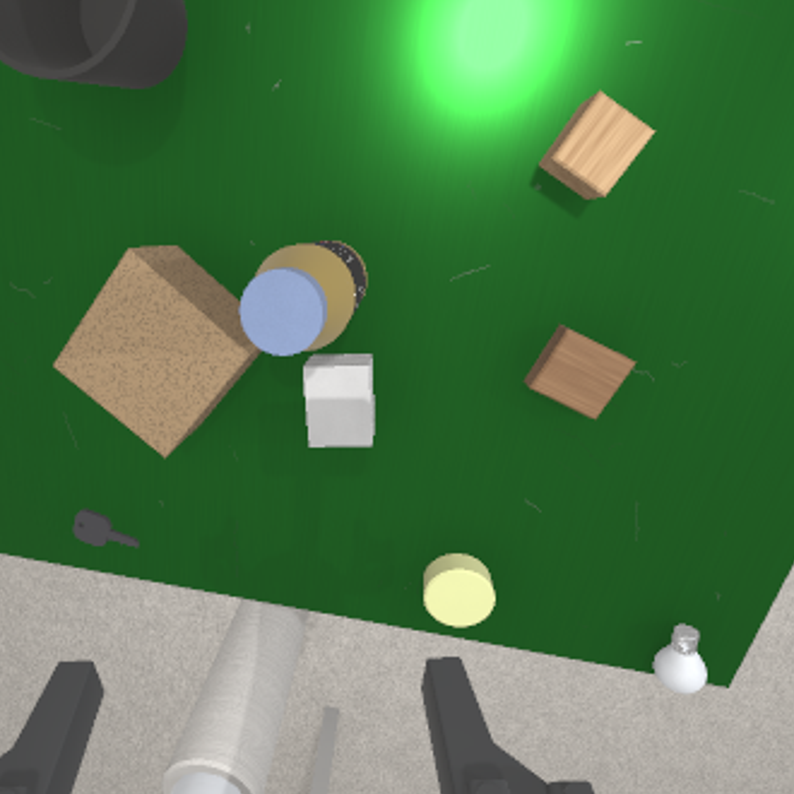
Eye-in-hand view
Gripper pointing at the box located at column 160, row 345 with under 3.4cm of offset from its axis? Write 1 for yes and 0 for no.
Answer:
0
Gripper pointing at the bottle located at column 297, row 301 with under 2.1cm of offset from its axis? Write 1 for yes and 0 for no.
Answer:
0
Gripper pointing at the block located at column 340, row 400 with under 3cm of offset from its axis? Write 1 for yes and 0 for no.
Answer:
0
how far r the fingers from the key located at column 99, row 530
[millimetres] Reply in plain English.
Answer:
Measured from the fingertips, the key located at column 99, row 530 is 323mm away.
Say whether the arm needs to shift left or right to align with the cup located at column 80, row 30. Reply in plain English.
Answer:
Measured against the claw, the cup located at column 80, row 30 lies left.
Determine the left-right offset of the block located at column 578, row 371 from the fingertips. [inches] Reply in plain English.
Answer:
Relative to the jaws, the side-to-side position of the block located at column 578, row 371 is 6.2in right.
